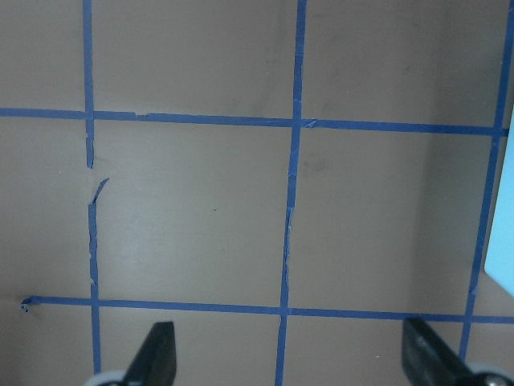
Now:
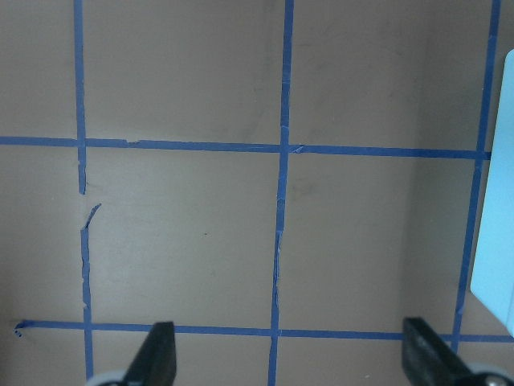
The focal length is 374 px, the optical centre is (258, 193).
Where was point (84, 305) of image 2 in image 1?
[91, 281]
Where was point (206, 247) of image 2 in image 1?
[216, 223]
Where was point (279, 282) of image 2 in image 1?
[289, 260]
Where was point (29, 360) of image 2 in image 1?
[35, 336]
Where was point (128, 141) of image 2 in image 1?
[136, 114]
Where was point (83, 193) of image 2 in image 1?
[90, 167]
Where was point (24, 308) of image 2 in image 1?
[31, 283]
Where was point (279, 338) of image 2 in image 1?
[289, 316]
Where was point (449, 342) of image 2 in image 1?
[461, 325]
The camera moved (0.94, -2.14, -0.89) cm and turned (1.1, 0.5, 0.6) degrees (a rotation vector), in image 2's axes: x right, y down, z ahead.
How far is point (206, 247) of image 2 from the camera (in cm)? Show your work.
Same point in image 1: (216, 223)
Lens distortion: small
Without the rotation = (216, 223) rotated by (-1.1, -0.5, -0.6) degrees = (213, 231)
Parallax in y = 231 - 247 = -16 px
Pixels from centre = 231 - 193 = 38 px
Depth = (focal length · move down - pixels from centre · move ahead) / parallax = (374 · (-2.14) - 38 · (-0.89)) / (-16) = (-800.36 - (-33.82)) / (-16) = -766.54 / (-16) = 47.9 cm
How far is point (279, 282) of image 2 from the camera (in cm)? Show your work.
Same point in image 1: (289, 260)
Lens distortion: small
Without the rotation = (289, 260) rotated by (-1.1, -0.5, -0.6) degrees = (287, 267)
Parallax in y = 267 - 282 = -15 px
Pixels from centre = 267 - 193 = 74 px
Depth = (focal length · move down - pixels from centre · move ahead) / parallax = (374 · (-2.14) - 74 · (-0.89)) / (-15) = (-800.36 - (-65.86)) / (-15) = -734.5 / (-15) = 49.0 cm
